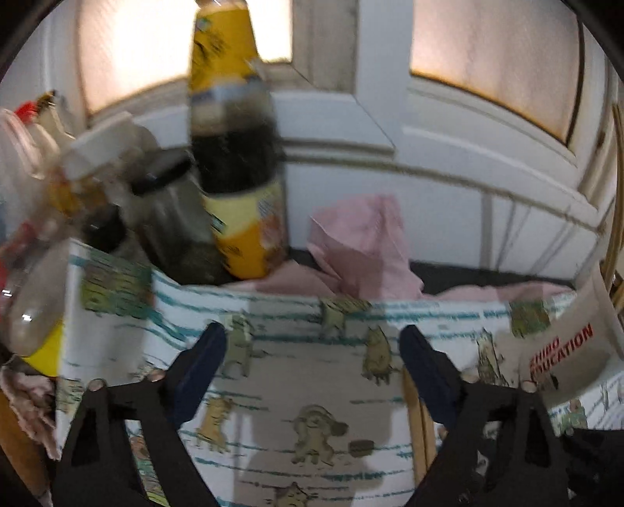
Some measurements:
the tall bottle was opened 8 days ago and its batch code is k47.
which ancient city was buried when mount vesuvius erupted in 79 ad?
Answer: pompeii
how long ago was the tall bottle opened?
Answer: it was opened 8 days ago.
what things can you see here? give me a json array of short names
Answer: ["tall bottle of dark liquid", "jars", "crumpled cloth", "cloth with cartoon animals", "cup with red lettering", "frosted windows", "gripper fingers"]
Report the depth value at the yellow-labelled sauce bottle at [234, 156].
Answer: around 12.2 cm
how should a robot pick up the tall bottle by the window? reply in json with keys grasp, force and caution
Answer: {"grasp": "close around the middle of the body from the side", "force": "firm but gentle", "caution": "keep it upright and don't knock the jars next to it"}
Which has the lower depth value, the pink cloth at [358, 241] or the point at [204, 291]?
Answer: the point at [204, 291]
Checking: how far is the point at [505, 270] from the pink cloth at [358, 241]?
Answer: around 20.2 cm
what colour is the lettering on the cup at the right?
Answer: red
